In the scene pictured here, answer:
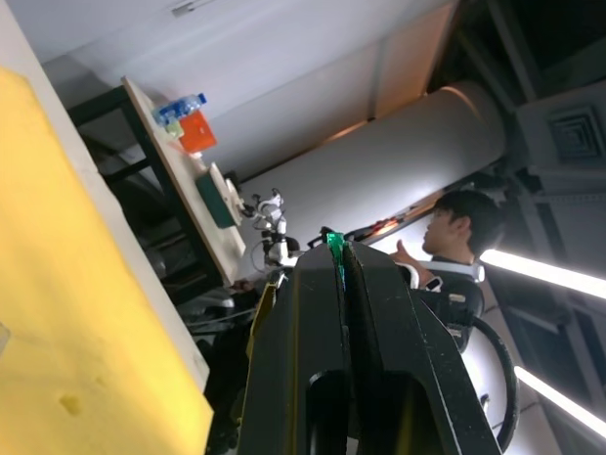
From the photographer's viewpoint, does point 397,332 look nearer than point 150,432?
Yes

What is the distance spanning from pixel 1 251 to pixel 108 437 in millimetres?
169

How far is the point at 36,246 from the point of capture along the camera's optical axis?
0.335 metres

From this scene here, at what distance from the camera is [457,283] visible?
3.324 ft

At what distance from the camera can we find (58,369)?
0.287 m

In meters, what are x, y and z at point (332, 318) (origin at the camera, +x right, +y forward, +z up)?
(0.005, 0.066, -0.016)

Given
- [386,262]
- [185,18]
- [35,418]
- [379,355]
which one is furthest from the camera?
[185,18]

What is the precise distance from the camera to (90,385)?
0.314 metres

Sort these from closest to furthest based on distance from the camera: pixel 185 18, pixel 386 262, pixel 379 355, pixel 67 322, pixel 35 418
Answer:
1. pixel 379 355
2. pixel 386 262
3. pixel 35 418
4. pixel 67 322
5. pixel 185 18

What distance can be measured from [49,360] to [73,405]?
3.9cm

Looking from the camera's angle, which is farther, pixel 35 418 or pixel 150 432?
pixel 150 432

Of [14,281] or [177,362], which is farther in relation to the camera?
[177,362]

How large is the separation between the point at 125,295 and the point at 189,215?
0.771 meters

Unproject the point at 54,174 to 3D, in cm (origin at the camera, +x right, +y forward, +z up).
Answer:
(-28.8, 43.7, 6.1)

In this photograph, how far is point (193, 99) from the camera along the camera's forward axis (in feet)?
4.334

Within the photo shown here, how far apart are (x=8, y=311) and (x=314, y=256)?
28.2cm

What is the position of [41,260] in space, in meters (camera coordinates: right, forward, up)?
(-0.229, 0.331, -0.029)

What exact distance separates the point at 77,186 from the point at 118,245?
0.102 meters

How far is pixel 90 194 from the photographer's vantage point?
52.5cm

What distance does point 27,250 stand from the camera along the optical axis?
319 millimetres

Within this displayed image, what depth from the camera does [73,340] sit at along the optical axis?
0.321 m

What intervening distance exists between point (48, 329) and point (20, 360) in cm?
4.5

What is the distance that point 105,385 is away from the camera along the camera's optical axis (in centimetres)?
33.3
